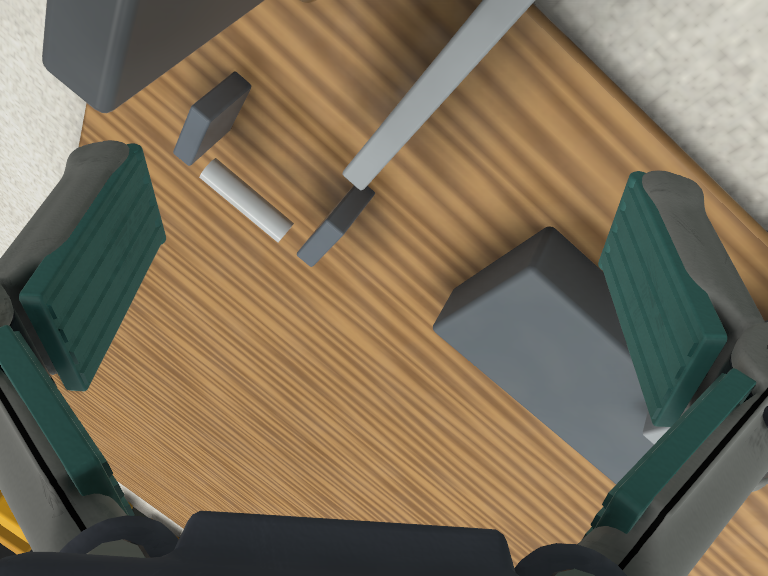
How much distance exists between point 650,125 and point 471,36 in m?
0.108

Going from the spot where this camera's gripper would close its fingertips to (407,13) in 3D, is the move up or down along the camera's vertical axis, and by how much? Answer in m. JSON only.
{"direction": "up", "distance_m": 0.116}

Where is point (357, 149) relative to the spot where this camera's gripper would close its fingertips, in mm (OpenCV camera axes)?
(-16, -66, 252)

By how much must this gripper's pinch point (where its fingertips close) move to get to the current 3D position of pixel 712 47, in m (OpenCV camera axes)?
(0.140, -0.084, 0.136)

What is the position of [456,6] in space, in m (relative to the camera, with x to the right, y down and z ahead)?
(0.034, -0.131, 0.297)

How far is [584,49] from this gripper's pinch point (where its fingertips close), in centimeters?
20.8

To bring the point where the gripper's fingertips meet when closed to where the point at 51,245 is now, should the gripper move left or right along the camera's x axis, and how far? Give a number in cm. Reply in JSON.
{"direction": "left", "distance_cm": 5.4}

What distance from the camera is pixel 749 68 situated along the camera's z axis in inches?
10.63

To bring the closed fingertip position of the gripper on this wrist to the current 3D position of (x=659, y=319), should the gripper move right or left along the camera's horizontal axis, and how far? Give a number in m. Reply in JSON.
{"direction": "right", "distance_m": 0.047}

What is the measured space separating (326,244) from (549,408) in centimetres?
17.9

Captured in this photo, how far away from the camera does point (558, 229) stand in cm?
36.0

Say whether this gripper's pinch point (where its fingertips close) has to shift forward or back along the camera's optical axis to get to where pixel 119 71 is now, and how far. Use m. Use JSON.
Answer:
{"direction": "forward", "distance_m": 0.043}

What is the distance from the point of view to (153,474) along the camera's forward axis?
118.6 cm

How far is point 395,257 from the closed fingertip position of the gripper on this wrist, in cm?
30.6

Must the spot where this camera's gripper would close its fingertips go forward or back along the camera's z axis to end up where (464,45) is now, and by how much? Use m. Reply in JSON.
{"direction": "forward", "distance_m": 0.109}

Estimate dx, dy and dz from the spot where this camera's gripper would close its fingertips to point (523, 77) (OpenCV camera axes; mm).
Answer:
(67, -83, 171)

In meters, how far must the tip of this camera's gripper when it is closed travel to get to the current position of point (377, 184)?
0.269

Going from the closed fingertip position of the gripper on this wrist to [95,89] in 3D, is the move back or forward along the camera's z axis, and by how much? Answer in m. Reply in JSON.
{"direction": "forward", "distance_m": 0.050}

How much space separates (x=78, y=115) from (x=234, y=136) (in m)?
0.176

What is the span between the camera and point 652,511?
76mm
